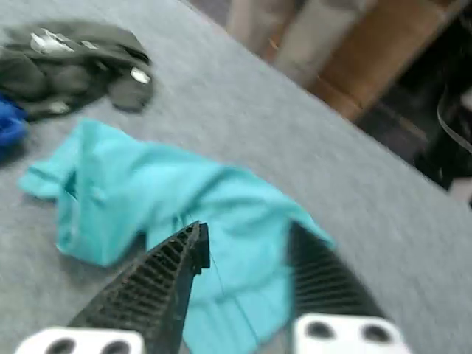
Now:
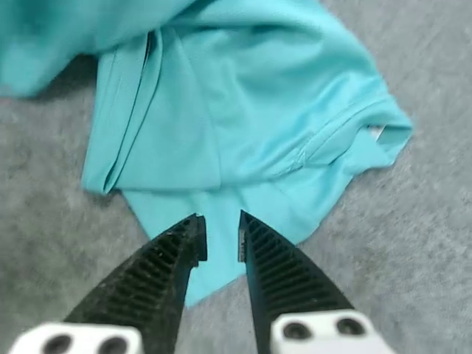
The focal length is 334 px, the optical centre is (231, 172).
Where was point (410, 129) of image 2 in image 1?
[333, 244]
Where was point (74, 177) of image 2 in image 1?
hidden
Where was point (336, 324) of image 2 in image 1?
on the gripper
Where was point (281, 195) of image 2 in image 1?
[262, 297]
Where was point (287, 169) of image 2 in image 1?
[262, 279]
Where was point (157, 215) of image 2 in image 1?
[186, 321]
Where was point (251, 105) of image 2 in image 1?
[234, 244]
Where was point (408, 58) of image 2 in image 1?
[321, 203]
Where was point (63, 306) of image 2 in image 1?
out of view
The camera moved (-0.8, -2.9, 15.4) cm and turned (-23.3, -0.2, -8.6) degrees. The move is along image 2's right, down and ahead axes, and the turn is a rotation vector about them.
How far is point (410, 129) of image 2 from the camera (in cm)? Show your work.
Same point in image 1: (333, 244)
Lens distortion: small
Corrected for the turn = (333, 244) rotated by (23.3, 0.2, 8.6) degrees = (331, 121)
Parallax in x = 331 - 410 = -79 px
Pixels from centre = 331 - 231 = 100 px
Depth = (focal length * move right - pixels from centre * move ahead) / parallax = (334 * (-0.8) - 100 * 15.4) / (-79) = (-267.2 - 1540) / (-79) = -1807.2 / (-79) = 22.9 cm
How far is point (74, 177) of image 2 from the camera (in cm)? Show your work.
Same point in image 1: hidden, so can't triangulate
Depth ~ 19.9 cm
